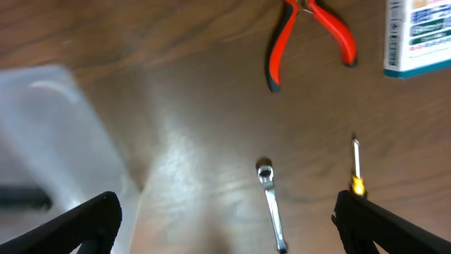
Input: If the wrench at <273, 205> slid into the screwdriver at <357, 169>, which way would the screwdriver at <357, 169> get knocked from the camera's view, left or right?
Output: right
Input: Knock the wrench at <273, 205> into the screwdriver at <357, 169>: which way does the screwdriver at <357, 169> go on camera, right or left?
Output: right
